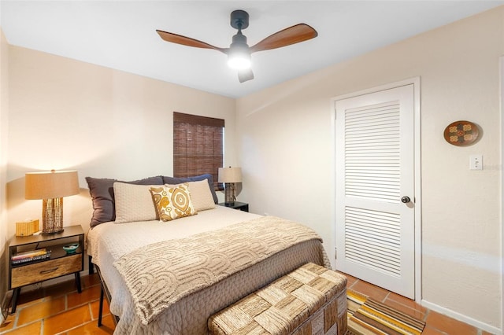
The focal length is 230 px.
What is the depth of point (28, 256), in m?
2.02
